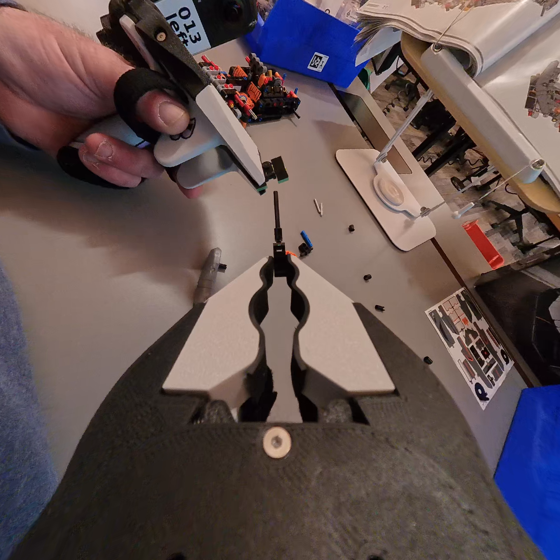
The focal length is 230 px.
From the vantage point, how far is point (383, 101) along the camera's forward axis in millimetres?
3051

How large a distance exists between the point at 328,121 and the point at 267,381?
1.651 feet

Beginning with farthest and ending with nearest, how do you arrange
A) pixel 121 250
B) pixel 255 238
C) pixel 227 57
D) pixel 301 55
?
pixel 301 55 > pixel 227 57 > pixel 255 238 > pixel 121 250

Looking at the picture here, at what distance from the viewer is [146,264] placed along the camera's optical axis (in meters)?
0.210

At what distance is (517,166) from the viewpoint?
0.285 m

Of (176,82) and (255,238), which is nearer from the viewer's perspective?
(176,82)

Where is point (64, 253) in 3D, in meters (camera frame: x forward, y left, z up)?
(0.186, 0.170, 0.021)

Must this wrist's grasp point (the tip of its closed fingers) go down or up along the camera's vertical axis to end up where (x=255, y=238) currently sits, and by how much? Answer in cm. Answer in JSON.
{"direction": "up", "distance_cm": 3.4}

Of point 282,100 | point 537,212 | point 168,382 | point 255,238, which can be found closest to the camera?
point 168,382

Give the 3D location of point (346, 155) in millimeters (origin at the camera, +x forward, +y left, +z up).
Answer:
(444, -126, 236)

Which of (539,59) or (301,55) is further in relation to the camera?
(301,55)

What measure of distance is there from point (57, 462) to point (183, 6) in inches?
12.82

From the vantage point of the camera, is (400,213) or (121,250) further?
(400,213)

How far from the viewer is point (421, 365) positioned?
7.1cm

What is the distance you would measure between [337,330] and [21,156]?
29.5cm

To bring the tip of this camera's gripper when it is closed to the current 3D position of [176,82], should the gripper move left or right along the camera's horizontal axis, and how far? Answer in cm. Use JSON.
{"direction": "left", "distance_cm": 6.8}

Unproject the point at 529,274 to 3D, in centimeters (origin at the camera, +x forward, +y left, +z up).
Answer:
(39.3, -41.8, 1.0)

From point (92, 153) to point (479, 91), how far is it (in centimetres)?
41.5

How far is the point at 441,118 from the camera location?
3349 mm

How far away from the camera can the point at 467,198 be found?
2984 millimetres

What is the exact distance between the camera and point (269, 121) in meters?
0.385

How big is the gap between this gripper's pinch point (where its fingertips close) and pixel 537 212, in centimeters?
436.3

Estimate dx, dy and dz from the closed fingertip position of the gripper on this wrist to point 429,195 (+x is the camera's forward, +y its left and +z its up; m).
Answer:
(0.396, -0.349, 0.183)

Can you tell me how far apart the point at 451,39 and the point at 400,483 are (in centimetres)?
44.5

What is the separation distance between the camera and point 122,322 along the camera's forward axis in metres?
0.185

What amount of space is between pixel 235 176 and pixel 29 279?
0.225 metres

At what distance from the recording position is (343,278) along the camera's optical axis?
0.313m
